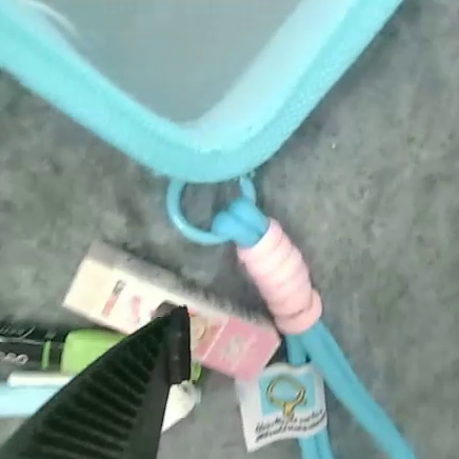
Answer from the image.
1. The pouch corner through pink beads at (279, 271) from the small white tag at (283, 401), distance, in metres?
Around 0.054 metres.
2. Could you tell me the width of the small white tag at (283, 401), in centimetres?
Around 3.0 centimetres.
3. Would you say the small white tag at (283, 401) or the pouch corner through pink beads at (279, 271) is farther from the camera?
The small white tag.
